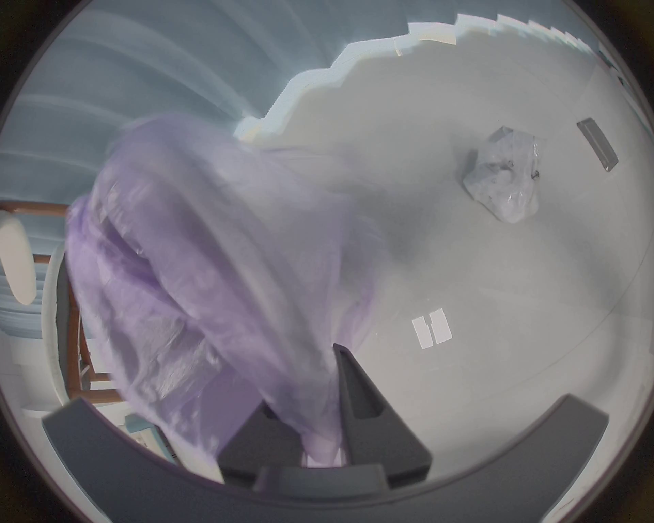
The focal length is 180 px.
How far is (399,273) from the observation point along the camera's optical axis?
254 mm

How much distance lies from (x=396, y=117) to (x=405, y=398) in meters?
0.49

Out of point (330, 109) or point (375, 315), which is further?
point (330, 109)

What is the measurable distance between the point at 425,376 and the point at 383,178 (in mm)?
319

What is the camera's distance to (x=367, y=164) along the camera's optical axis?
28.5 centimetres

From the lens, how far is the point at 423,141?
0.773 ft

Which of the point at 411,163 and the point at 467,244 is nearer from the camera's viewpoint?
the point at 467,244

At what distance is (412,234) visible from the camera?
0.25 metres

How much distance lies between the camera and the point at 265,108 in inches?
14.42

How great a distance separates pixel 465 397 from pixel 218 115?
0.83 metres

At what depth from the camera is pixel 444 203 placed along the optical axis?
0.736ft

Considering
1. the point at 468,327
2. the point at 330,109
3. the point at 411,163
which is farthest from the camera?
the point at 330,109

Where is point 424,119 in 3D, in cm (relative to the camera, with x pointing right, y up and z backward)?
(17.2, 24.8, -23.0)

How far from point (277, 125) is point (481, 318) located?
605 mm

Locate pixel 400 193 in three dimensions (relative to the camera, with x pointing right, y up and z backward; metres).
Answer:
(0.117, 0.109, -0.258)

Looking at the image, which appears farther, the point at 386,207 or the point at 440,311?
the point at 386,207

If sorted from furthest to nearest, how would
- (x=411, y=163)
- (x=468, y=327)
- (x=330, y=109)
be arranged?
(x=330, y=109)
(x=411, y=163)
(x=468, y=327)

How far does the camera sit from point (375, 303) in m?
0.26

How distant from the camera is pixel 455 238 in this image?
215 mm

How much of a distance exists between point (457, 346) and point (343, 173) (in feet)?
1.11

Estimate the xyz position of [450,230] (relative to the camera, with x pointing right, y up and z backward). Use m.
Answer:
(0.179, 0.045, -0.219)

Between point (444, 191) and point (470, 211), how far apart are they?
5.0 cm

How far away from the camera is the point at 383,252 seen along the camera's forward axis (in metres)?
0.27
